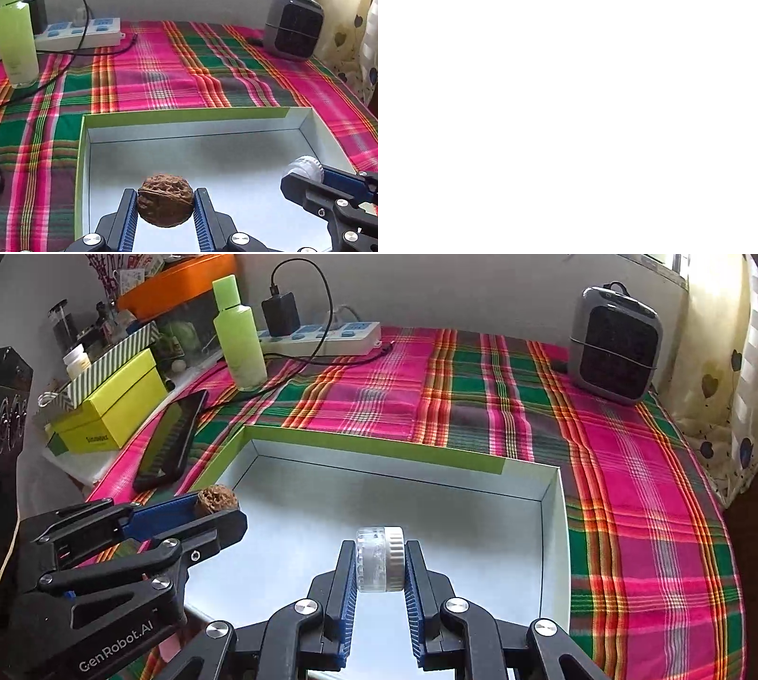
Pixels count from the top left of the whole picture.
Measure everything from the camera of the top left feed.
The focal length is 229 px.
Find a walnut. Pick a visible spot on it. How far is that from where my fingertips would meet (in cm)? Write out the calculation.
Where the fingertips would meet: at (164, 196), depth ≈ 13.1 cm
Walnut: at (165, 201), depth ≈ 10.7 cm
Forward = object depth − fingertip depth = 10.7 − 13.1 = -2.4 cm
Right of the fingertips ≈ 0.1 cm
Down from the fingertips ≈ -0.4 cm
Distance = √(forward² + right² + down²) = √((-2.4)² + 0.1² + (-0.4)²) = 2.4 cm
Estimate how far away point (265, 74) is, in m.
0.33
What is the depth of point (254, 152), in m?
0.21
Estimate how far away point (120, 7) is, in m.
0.47
